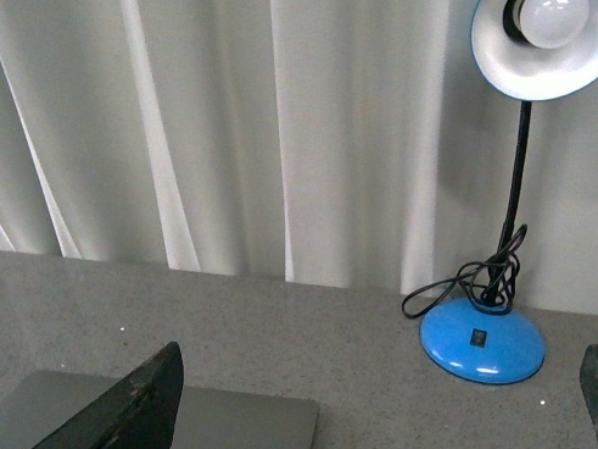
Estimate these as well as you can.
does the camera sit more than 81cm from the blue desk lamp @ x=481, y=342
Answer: no
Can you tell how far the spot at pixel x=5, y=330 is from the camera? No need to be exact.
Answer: 61cm, roughly.
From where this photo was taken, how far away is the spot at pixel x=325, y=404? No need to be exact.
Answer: The depth is 48cm.
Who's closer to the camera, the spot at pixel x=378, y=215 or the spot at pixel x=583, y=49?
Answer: That's the spot at pixel x=583, y=49.
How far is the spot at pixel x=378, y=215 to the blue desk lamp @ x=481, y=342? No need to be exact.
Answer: Roughly 21cm in a straight line.
